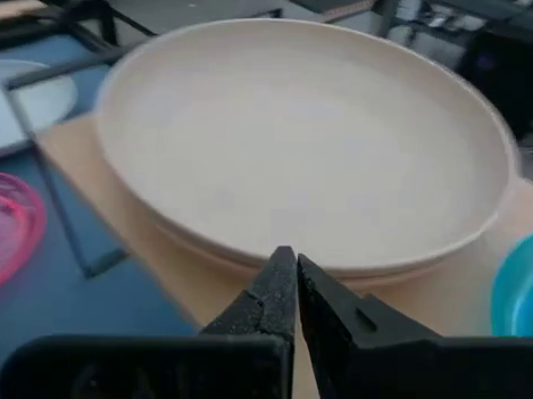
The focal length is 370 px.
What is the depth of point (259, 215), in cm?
16.4
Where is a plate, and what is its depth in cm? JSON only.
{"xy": [291, 135], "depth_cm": 20.3}
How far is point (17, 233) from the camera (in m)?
0.33
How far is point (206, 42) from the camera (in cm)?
22.0
